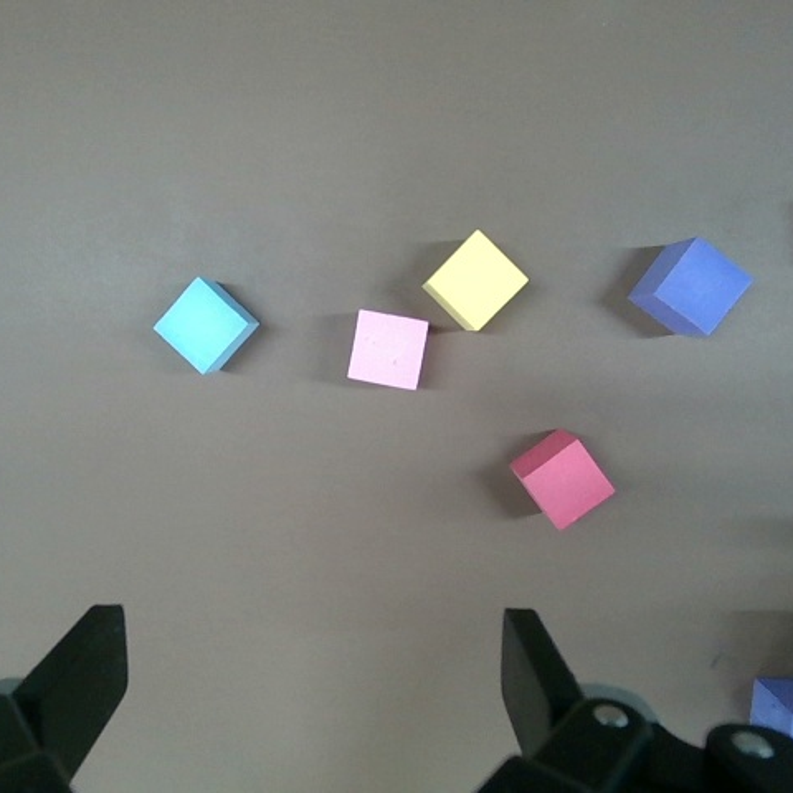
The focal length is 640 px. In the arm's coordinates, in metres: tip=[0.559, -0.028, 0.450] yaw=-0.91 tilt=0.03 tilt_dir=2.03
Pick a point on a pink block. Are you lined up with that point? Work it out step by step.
Pink block: at (390, 342)
Going straight down, the gripper lands at: (358, 429)
Offset right in the image ≈ 0.030 m
Offset up in the image ≈ 0.081 m
Image right, in the arm's axes = (cos(yaw), sin(yaw)) = (cos(-0.91), sin(-0.91)) = (0.614, -0.790)
Image up, in the arm's axes = (-sin(yaw), cos(yaw)) = (0.790, 0.614)
Move = offset right × image right + offset up × image up = 0.030 × (0.614, -0.790) + 0.081 × (0.790, 0.614) = (0.082, 0.026) m
Goal = tip + move = (0.559, -0.028) + (0.082, 0.026) = (0.641, -0.002) m
Length of the move = √(0.082² + 0.026²) = 0.086 m
Lined up (within 0.02 m)? 0.086 ≥ 0.02, so no
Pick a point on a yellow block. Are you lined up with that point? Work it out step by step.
Yellow block: at (478, 280)
Going straight down, the gripper lands at: (358, 429)
Offset right in the image ≈ 0.105 m
Offset up in the image ≈ 0.133 m
Image right, in the arm's axes = (cos(yaw), sin(yaw)) = (cos(-0.91), sin(-0.91)) = (0.614, -0.790)
Image up, in the arm's axes = (-sin(yaw), cos(yaw)) = (0.790, 0.614)
Move = offset right × image right + offset up × image up = 0.105 × (0.614, -0.790) + 0.133 × (0.790, 0.614) = (0.170, -0.001) m
Goal = tip + move = (0.559, -0.028) + (0.170, -0.001) = (0.729, -0.029) m
Length of the move = √(0.170² + (-0.001)²) = 0.170 m
Lined up (within 0.02 m)? 0.170 ≥ 0.02, so no
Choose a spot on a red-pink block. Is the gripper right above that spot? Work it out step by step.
Red-pink block: at (559, 474)
Going straight down, the gripper lands at: (358, 429)
Offset right in the image ≈ 0.176 m
Offset up in the image ≈ -0.036 m
Image right, in the arm's axes = (cos(yaw), sin(yaw)) = (cos(-0.91), sin(-0.91)) = (0.614, -0.790)
Image up, in the arm's axes = (-sin(yaw), cos(yaw)) = (0.790, 0.614)
Move = offset right × image right + offset up × image up = 0.176 × (0.614, -0.790) + (-0.036) × (0.790, 0.614) = (0.080, -0.161) m
Goal = tip + move = (0.559, -0.028) + (0.080, -0.161) = (0.639, -0.189) m
Length of the move = √(0.080² + (-0.161)²) = 0.180 m
Lined up (within 0.02 m)? 0.180 ≥ 0.02, so no
